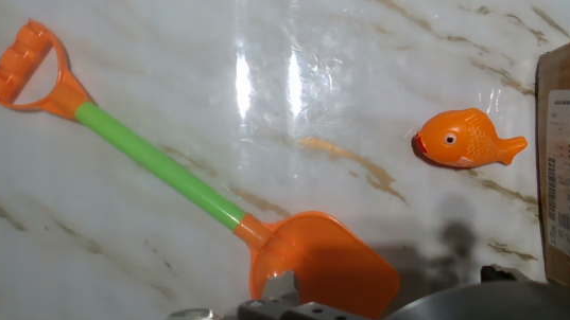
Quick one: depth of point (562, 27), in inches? About 16.3 inches
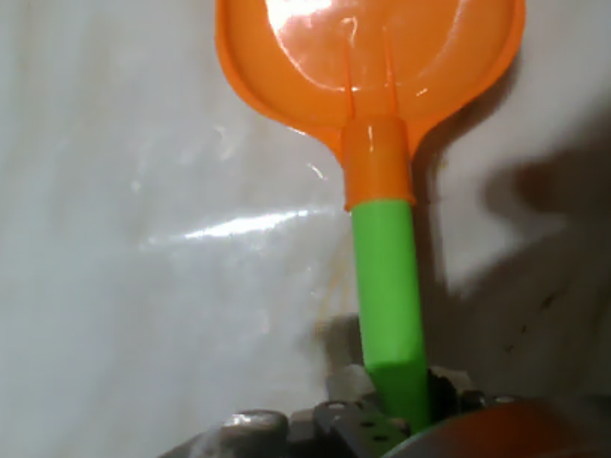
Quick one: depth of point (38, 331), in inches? About 12.7 inches
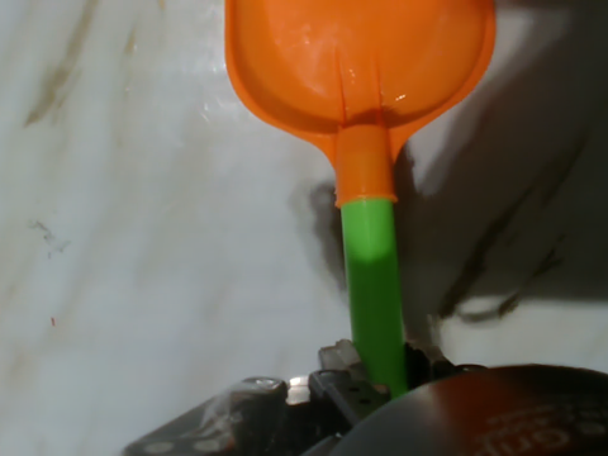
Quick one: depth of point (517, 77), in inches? About 9.6 inches
